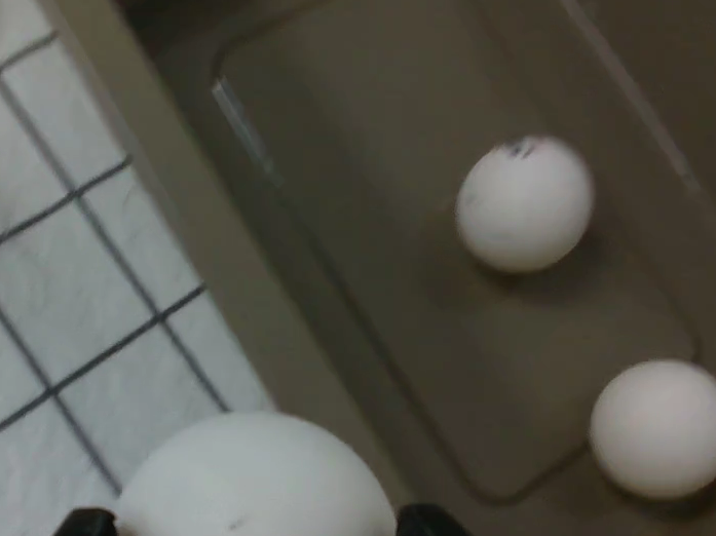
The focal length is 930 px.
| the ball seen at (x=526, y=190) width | 4 centimeters |
